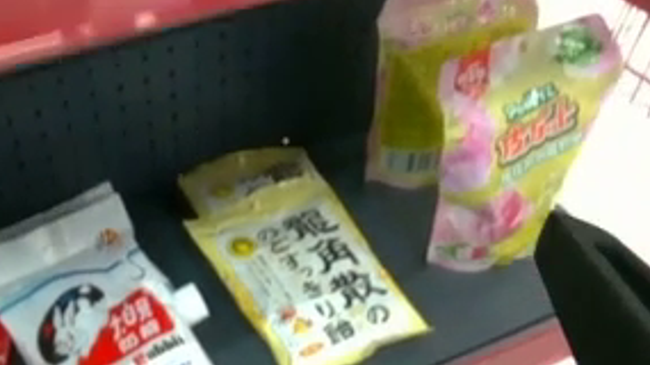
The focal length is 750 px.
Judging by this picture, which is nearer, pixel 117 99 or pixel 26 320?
pixel 26 320

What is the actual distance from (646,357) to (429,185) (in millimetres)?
660

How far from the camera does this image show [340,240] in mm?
662

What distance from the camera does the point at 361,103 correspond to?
804 millimetres

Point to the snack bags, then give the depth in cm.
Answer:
[302,279], 62.6 cm

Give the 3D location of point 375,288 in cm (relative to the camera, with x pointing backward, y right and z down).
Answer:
(-63.7, 4.0, 9.0)

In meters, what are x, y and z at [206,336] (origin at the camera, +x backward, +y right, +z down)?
(-0.597, -0.096, 0.126)

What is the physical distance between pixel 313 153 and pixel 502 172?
0.684 feet

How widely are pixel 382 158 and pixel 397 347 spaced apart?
0.197 meters

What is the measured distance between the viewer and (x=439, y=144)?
0.730 m

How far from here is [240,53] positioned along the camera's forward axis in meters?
0.683

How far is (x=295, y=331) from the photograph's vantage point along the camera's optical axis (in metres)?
0.591

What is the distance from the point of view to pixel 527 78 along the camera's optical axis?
62.7 cm

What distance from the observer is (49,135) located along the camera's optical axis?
62.1cm

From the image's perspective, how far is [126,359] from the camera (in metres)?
0.538

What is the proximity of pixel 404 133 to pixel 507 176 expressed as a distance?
114 millimetres

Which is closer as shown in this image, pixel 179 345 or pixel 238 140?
pixel 179 345
